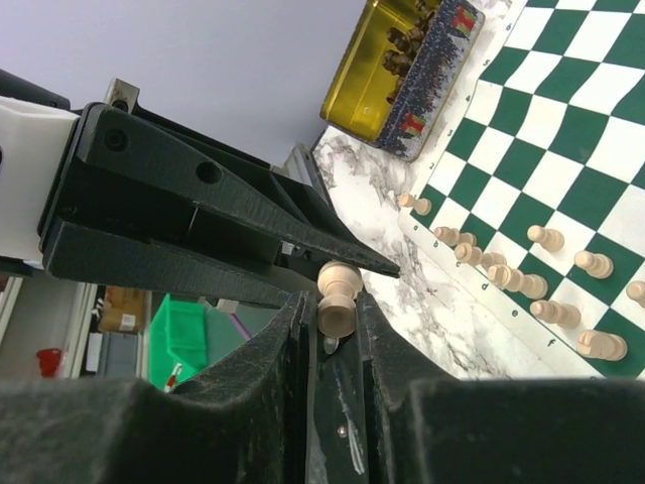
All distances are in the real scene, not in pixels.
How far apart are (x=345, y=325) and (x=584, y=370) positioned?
21.2 cm

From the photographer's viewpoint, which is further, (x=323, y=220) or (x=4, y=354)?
(x=4, y=354)

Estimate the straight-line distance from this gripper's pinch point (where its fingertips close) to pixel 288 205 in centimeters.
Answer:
5.8

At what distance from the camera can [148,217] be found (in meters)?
0.18

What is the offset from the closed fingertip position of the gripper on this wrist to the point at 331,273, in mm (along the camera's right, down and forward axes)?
(-2, -8, 15)

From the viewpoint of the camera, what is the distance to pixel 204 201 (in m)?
0.17

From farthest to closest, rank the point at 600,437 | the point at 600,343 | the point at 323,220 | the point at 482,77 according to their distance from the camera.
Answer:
1. the point at 482,77
2. the point at 600,343
3. the point at 323,220
4. the point at 600,437

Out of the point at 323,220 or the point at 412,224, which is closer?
the point at 323,220

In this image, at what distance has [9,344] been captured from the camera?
2063 millimetres

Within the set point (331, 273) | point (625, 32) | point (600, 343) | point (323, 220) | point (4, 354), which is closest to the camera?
point (331, 273)

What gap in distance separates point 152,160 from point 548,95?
318mm

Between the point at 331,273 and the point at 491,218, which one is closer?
the point at 331,273

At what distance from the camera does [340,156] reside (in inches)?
24.61

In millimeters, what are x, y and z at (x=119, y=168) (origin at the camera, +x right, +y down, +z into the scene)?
(-71, -26, 159)

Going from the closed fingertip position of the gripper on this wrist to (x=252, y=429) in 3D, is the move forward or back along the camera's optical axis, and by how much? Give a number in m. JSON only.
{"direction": "back", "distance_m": 0.090}

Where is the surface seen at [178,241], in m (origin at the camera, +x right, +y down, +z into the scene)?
(-0.060, 0.000, 0.187)

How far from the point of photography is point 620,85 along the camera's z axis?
0.29 metres

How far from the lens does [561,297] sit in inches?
11.59

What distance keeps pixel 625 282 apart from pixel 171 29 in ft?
1.98

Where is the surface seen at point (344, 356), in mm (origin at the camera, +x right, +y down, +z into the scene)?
(25, 130, 495)

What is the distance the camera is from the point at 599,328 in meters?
0.27

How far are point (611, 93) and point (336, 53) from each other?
44.9cm

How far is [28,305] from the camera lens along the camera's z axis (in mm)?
2229

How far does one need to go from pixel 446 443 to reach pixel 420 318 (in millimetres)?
393

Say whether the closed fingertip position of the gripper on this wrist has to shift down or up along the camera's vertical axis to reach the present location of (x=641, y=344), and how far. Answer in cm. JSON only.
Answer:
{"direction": "down", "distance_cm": 4.1}

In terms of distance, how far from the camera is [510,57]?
1.274 feet

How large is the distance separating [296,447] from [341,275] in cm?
7.3
